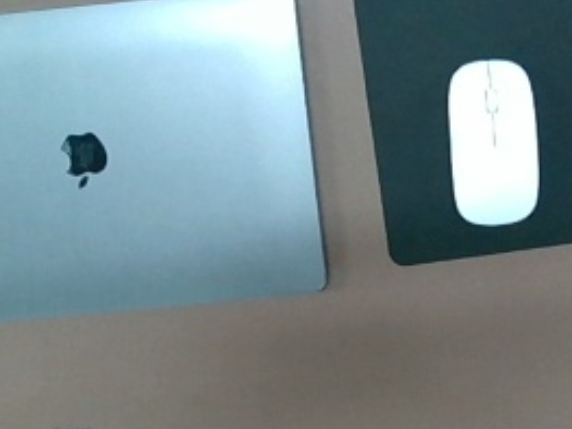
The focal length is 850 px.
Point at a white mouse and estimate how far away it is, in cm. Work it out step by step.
Pixel: (494, 170)
Edges: (489, 62), (497, 225)
Span in pixels = √((497 - 489)² + (225 - 62)²) = 163 px
Physical span ≈ 11.3 cm
Depth = focal length × physical span / span in pixels = 850 × 11.3 / 163 = 58.9 cm
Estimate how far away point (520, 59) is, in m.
0.574
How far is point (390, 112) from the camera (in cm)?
57.8
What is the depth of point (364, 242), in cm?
59.1
